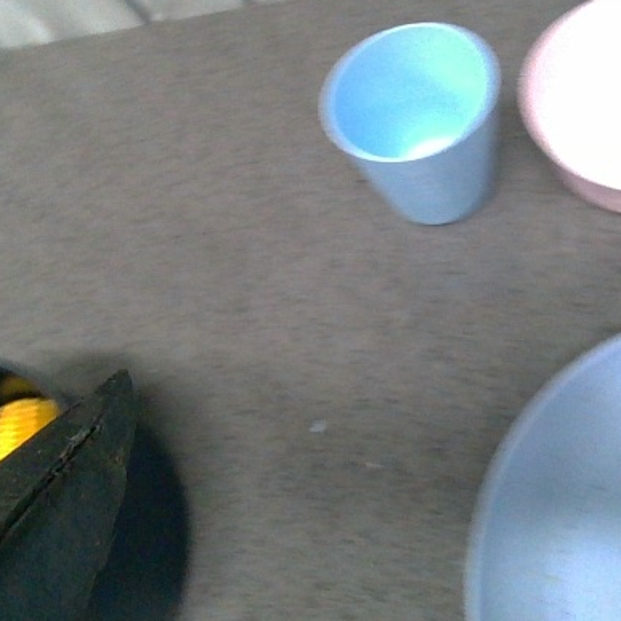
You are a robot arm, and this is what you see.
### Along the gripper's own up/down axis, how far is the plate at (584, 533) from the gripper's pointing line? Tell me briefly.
Around 0.156 m down, I think.

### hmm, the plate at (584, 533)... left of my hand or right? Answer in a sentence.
That's right.

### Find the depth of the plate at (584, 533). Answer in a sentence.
I'd estimate 0.252 m.

